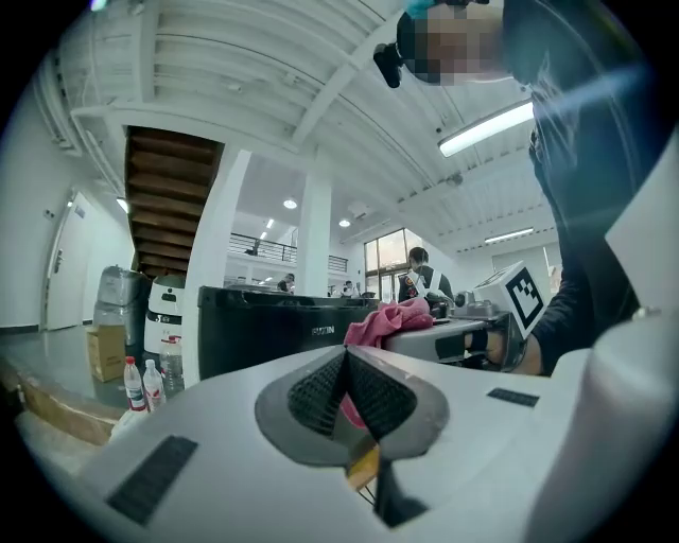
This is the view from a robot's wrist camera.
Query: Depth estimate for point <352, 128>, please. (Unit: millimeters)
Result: about 1402 mm
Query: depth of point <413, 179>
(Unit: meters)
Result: about 2.079 m
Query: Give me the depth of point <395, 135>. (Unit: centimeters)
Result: about 143.3 cm
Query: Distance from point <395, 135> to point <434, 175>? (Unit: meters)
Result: about 0.895 m
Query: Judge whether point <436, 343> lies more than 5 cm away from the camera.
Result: yes
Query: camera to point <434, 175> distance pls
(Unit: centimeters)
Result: about 193.5 cm
